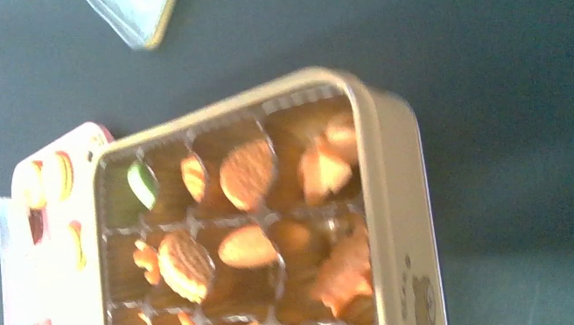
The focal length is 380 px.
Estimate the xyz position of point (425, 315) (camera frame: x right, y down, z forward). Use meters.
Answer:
(0.048, 0.053, 0.127)

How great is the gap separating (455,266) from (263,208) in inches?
3.23

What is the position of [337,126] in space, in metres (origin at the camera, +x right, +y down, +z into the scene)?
(0.019, -0.014, 0.145)

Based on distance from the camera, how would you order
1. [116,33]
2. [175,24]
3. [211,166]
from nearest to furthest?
[211,166], [175,24], [116,33]

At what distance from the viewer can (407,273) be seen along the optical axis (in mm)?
119

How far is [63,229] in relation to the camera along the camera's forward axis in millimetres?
365

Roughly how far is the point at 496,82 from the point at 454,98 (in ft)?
0.052

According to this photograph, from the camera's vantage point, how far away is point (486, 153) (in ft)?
0.479

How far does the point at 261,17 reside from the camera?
22.0 centimetres

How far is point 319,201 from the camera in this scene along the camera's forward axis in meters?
0.145

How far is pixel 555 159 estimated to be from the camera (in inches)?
5.19

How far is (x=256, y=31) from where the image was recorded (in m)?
0.221

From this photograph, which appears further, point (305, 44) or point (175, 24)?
point (175, 24)

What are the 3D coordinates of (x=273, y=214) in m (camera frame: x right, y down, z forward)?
(-0.006, 0.021, 0.156)

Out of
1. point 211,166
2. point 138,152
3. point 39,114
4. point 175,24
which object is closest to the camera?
point 211,166

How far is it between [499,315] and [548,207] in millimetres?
45

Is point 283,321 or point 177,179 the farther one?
point 177,179

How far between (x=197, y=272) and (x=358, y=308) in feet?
0.267

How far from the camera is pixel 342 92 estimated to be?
0.124 m

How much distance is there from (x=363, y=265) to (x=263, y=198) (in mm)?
50

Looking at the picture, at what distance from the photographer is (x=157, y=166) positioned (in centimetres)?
20.6
